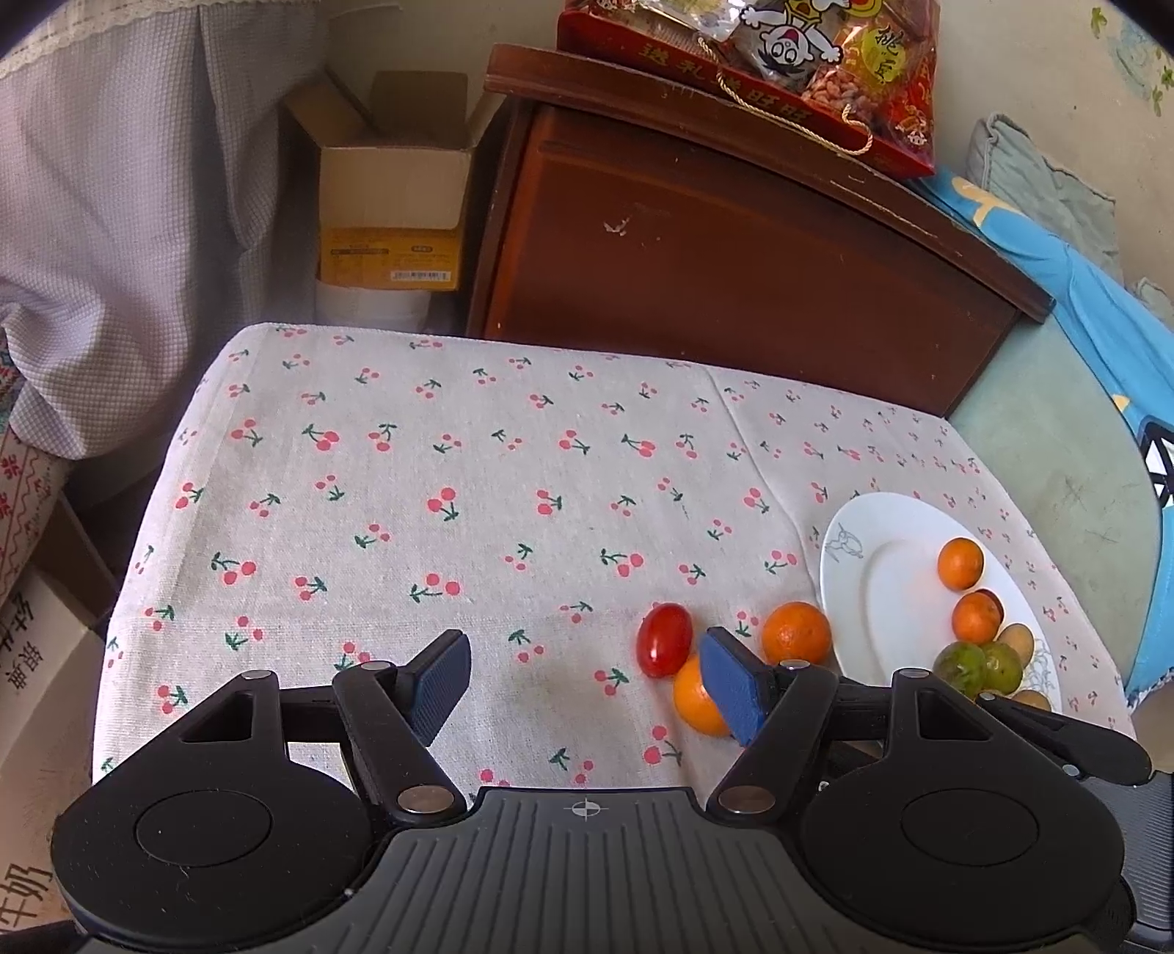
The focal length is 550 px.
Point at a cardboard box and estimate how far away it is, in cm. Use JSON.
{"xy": [397, 160], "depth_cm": 34.1}
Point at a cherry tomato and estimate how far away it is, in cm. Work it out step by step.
Pixel: (666, 630)
Edges: (664, 604), (664, 676)
Size in pixels = 676 − 604 = 72 px
Actual size ≈ 2.7 cm
Distance = focal length × actual size / size in pixels = 550 × 2.7 / 72 = 20.6 cm
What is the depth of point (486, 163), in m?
0.37
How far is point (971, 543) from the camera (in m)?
0.26
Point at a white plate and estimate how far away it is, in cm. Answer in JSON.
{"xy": [886, 601], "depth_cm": 24.9}
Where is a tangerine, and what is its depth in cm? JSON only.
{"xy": [960, 561], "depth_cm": 26.1}
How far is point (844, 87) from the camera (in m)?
0.36
